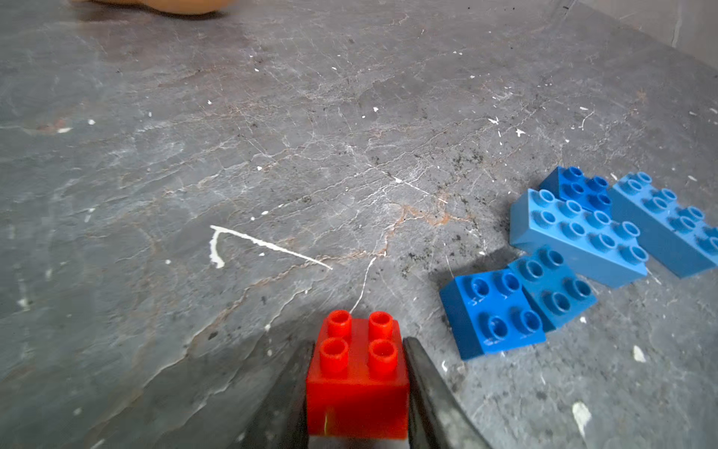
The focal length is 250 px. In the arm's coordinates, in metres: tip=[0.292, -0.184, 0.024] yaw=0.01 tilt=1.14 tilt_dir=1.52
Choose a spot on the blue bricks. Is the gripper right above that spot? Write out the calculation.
Blue bricks: at (575, 233)
Going straight down, the gripper lands at: (358, 356)
Error right in the picture ≈ 0.120 m
Error up in the picture ≈ 0.059 m
Picture right, in the arm's axes = (cos(yaw), sin(yaw)) = (cos(0.01), sin(0.01)) = (1.000, 0.010)
Picture up, in the arm's axes = (-sin(yaw), cos(yaw)) = (-0.010, 1.000)
Move = error right * picture right + error up * picture up = 0.120 * (1.000, 0.010) + 0.059 * (-0.010, 1.000) = (0.119, 0.060) m
New position = tip + move = (0.292, -0.184) + (0.119, 0.060) = (0.411, -0.124) m
Distance to move = sqrt(0.119^2 + 0.060^2) = 0.133 m
Lined up (within 0.02 m)? 0.133 >= 0.02, so no
